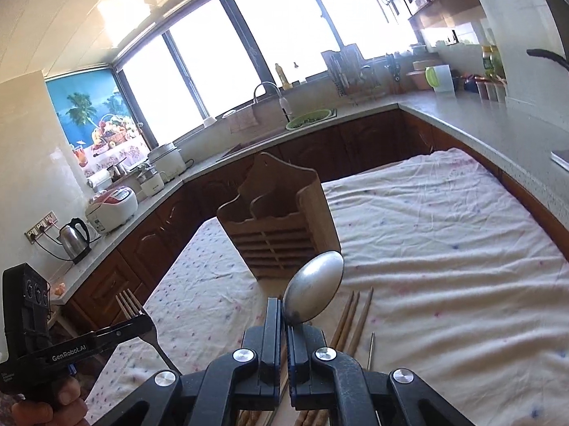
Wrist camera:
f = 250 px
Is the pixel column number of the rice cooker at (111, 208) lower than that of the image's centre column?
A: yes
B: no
A
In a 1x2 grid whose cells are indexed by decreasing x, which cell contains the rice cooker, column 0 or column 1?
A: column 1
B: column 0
A
